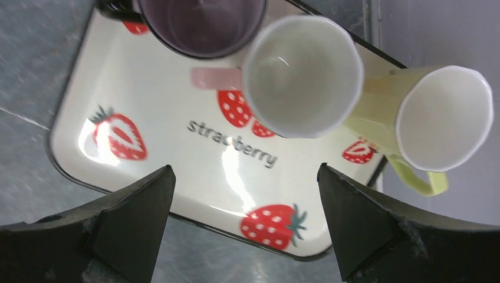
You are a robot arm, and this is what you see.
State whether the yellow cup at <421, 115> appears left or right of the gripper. Right
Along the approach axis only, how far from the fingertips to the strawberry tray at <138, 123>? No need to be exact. Roughly 4 in
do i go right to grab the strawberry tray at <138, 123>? No
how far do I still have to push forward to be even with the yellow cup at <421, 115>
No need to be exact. Roughly 3 in
